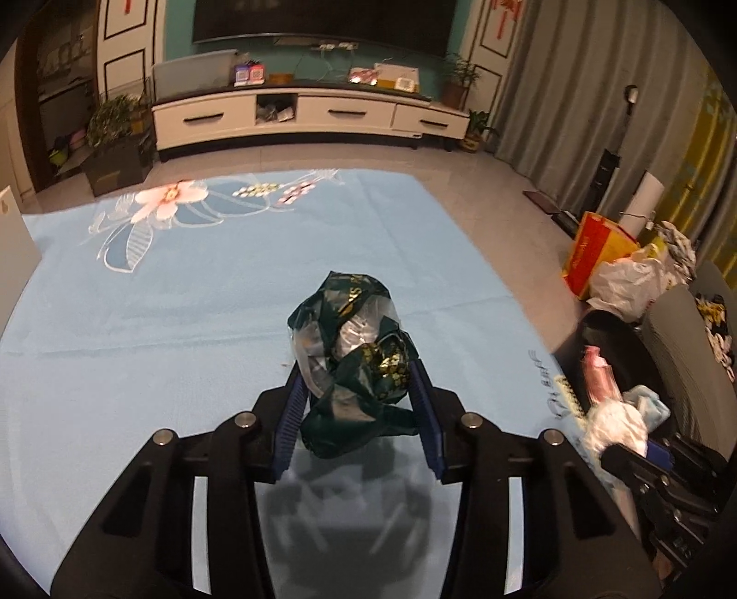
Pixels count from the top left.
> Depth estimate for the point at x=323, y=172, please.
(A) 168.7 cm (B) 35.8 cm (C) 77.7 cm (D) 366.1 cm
B
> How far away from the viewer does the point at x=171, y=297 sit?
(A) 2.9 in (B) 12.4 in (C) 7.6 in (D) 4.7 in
C
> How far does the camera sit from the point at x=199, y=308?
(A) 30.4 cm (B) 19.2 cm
B
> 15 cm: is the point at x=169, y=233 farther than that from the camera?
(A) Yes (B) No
A
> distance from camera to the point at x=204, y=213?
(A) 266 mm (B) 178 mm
A
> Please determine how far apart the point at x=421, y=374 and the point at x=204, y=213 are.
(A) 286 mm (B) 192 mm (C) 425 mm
A
